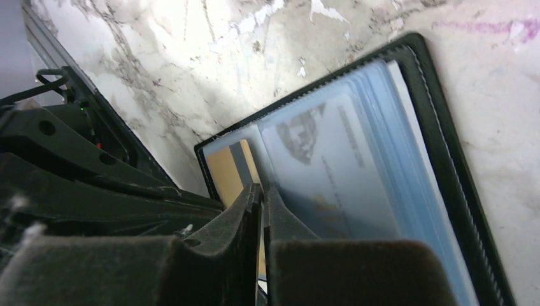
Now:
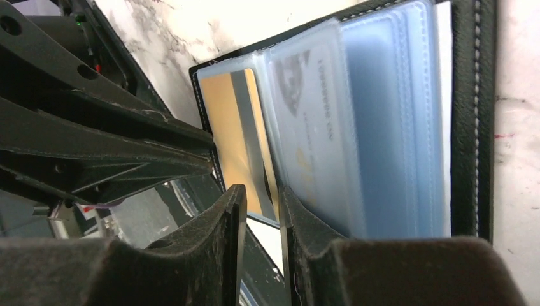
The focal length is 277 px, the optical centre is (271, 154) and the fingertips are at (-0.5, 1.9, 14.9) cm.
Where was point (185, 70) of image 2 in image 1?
[186, 142]
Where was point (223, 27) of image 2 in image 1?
[219, 103]
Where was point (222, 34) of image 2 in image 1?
[218, 108]
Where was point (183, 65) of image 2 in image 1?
[184, 137]
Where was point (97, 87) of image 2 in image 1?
[116, 171]
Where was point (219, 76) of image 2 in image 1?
[221, 150]
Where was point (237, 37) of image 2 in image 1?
[232, 110]
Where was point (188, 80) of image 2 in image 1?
[190, 150]
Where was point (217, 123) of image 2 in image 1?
[224, 192]
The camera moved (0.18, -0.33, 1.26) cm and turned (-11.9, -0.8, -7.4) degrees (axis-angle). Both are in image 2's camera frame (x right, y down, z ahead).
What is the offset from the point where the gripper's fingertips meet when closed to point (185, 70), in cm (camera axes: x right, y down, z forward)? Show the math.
Match in image 1: (186, 142)
Lens distortion: small
With the camera's turn undone = (186, 142) rotated by (11.9, 0.8, 7.4) degrees = (193, 72)
Parallax in x = 193 - 185 = 8 px, too small to triangulate
Estimated depth ~ 19.2 cm
Right of the camera = (x - centre x) * depth / focal length = (185 - 271) * 19.2 / 277 = -6.0 cm
Down from the camera = (y - centre y) * depth / focal length = (70 - 154) * 19.2 / 277 = -5.8 cm
Offset = (right, down, depth) - fingertips = (-6.0, -5.8, 19.2) - (-0.5, 1.9, 14.9) = (-5.5, -7.7, 4.3) cm
Between the fingers? no
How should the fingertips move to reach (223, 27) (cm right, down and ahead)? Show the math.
Match in image 1: (219, 103)
Lens distortion: small
With the camera's turn undone = (219, 103) rotated by (11.9, 0.8, 7.4) degrees = (231, 34)
Parallax in x = 231 - 223 = 8 px, too small to triangulate
Estimated depth ~ 14.8 cm
Right of the camera = (x - centre x) * depth / focal length = (223 - 271) * 14.8 / 277 = -2.6 cm
Down from the camera = (y - centre y) * depth / focal length = (27 - 154) * 14.8 / 277 = -6.8 cm
Offset = (right, down, depth) - fingertips = (-2.6, -6.8, 14.8) - (-0.5, 1.9, 14.9) = (-2.1, -8.7, -0.1) cm
Between the fingers? no
